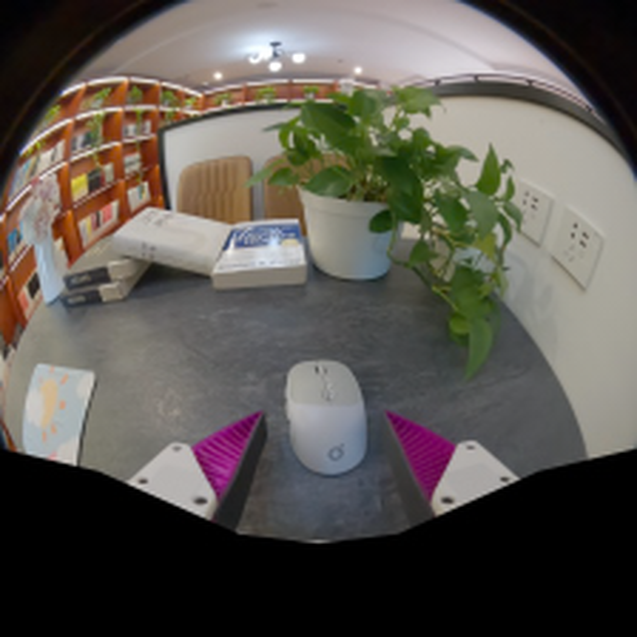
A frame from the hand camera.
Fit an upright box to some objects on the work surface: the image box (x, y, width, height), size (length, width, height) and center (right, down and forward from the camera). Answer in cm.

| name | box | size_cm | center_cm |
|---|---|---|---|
| white computer mouse | [284, 361, 83, 114] | [9.7, 5.8, 4.1] | [0.4, 7.8, 19.1] |

